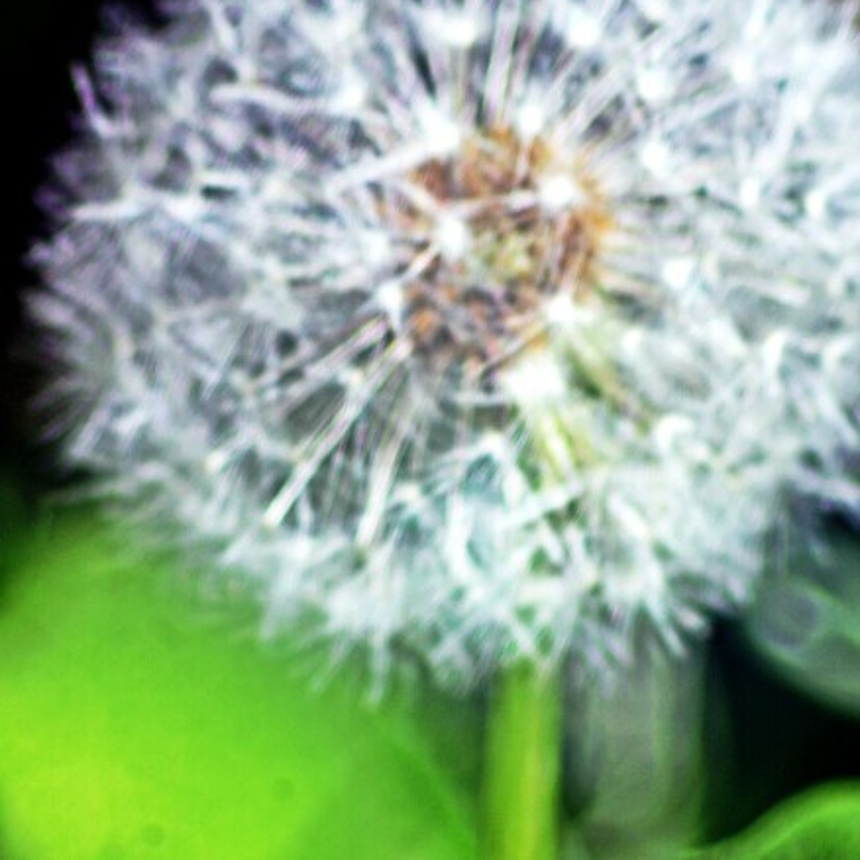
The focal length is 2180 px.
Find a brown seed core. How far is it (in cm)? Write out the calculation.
Pixel: (491, 246)
Edges: (438, 360), (540, 138)
Size in pixels = √((540 - 438)² + (360 - 138)²) = 244 px
Physical size ≈ 1.1 cm
Depth = focal length × physical size / size in pixels = 2180 × 1.1 / 244 = 9.8 cm
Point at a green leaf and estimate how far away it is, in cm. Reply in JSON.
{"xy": [859, 635], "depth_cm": 12.2}
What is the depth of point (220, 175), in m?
0.10
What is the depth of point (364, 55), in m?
0.10
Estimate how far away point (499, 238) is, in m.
0.10
